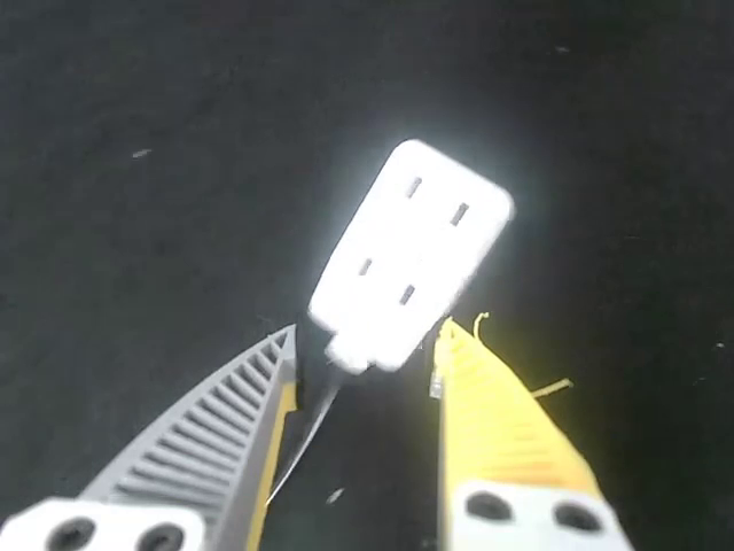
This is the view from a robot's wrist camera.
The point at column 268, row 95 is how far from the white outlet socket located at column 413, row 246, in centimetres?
5.7 cm
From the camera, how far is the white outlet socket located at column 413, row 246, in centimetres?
13.4 cm
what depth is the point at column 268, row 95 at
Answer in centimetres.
14.2 cm
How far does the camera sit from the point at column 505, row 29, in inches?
5.6 in
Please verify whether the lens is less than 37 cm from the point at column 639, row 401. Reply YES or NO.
YES
